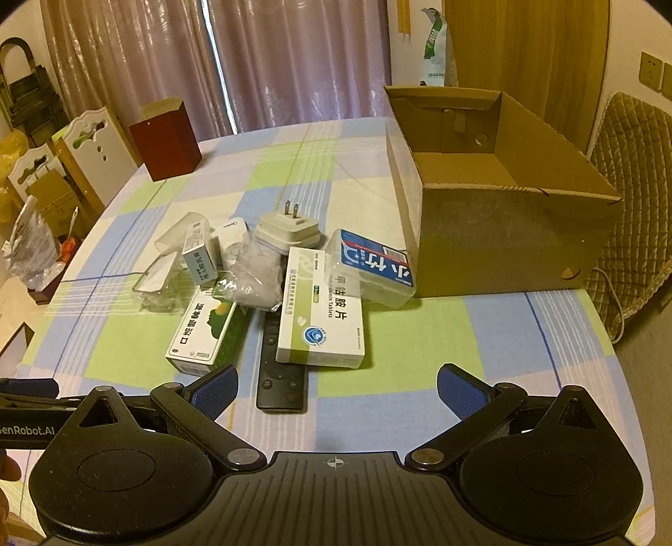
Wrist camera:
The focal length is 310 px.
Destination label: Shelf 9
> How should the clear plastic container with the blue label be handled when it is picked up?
Grip it gently by its sides so that the thin plastic is not crushed.
> depth from camera for the white plug adapter located at 288,229
In cm, please. Leave out the unit.
34
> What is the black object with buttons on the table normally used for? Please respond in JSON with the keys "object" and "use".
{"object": "remote control", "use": "operating an electronic device from a distance"}
> how far is the green-and-white medicine box located at 203,328 from the small blue-white box located at 197,251 in real life
In cm, please. Leave out the unit.
8
> How far off is the crumpled bag located at 256,276 from whoever took this picture, in cm? Leave out the unit.
28
> I need to know: is the white tablet box located at 321,321 nearer the camera than the dark red box located at 166,140 is? Yes or no?
Yes.
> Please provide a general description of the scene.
A table covered with a checked cloth in pastel blue, green and cream holds a cluster of small packages and household items beside a large open cardboard box. Chairs stand around the table, and shiny curtains hang in the background. Two black gripper jaws are visible in the foreground.
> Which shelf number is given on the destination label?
Shelf 9
